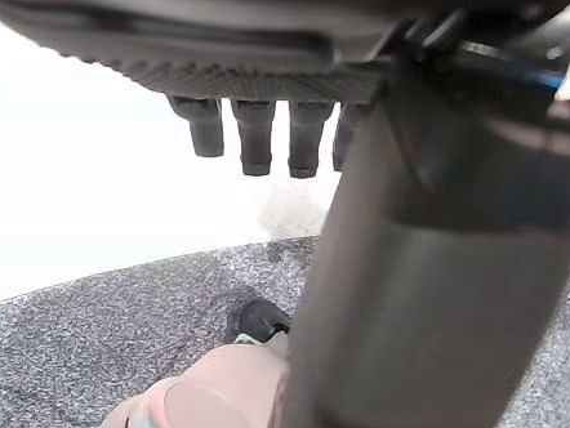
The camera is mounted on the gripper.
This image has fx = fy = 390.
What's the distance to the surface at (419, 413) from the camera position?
2.7 inches.
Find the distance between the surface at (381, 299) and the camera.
2.5 inches.
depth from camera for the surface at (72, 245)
20.8 inches.
